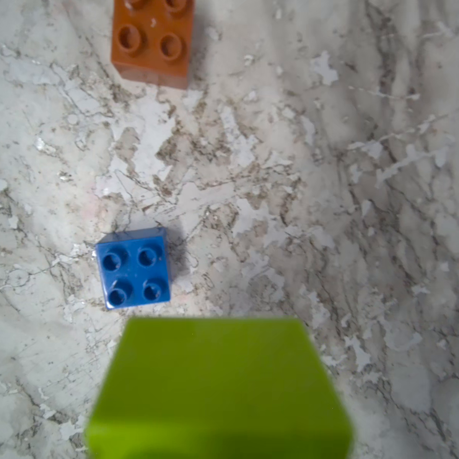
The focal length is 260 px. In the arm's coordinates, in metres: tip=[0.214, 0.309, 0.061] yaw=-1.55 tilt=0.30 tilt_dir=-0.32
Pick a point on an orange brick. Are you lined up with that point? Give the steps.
Orange brick: pixel (154, 40)
Spot straight below the gripper: (192, 304)
Offset right in the image ~ -0.018 m
Offset up in the image ~ 0.118 m
Image right, in the arm's axes = (cos(yaw), sin(yaw)) = (cos(-1.55), sin(-1.55)) = (0.021, -1.000)
Image up, in the arm's axes = (-sin(yaw), cos(yaw)) = (1.000, 0.021)
Move = offset right * image right + offset up * image up = -0.018 * (0.021, -1.000) + 0.118 * (1.000, 0.021) = (0.118, 0.020) m
Target = tip + move = (0.214, 0.309) + (0.118, 0.020) = (0.332, 0.329) m
Distance to move = sqrt(0.118**2 + 0.020**2) = 0.120 m
Lined up (within 0.02 m)? 0.120 >= 0.02, so no
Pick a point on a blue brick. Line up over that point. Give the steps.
Blue brick: pixel (132, 267)
Spot straight below the gripper: (192, 304)
Offset right in the image ~ -0.029 m
Offset up in the image ~ 0.029 m
Image right, in the arm's axes = (cos(yaw), sin(yaw)) = (cos(-1.55), sin(-1.55)) = (0.021, -1.000)
Image up, in the arm's axes = (-sin(yaw), cos(yaw)) = (1.000, 0.021)
Move = offset right * image right + offset up * image up = -0.029 * (0.021, -1.000) + 0.029 * (1.000, 0.021) = (0.028, 0.030) m
Target = tip + move = (0.214, 0.309) + (0.028, 0.030) = (0.242, 0.339) m
Distance to move = sqrt(0.028**2 + 0.030**2) = 0.041 m
Lined up before the move (within 0.02 m)? 0.041 >= 0.02, so no
